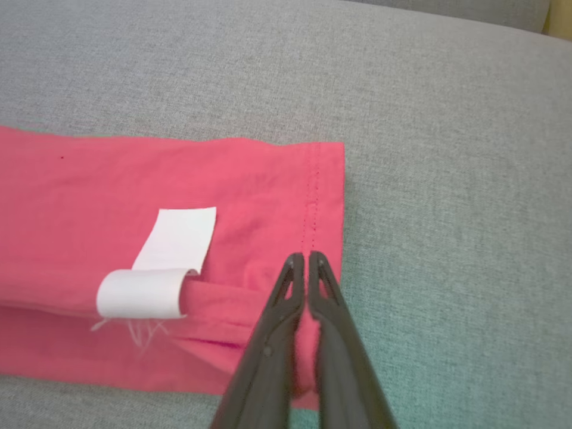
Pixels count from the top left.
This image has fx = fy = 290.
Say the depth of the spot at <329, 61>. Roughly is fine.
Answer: 201 mm.
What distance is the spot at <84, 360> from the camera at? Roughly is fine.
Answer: 121 mm.
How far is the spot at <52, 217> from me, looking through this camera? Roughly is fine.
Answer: 140 mm.
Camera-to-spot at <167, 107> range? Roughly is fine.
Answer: 184 mm.
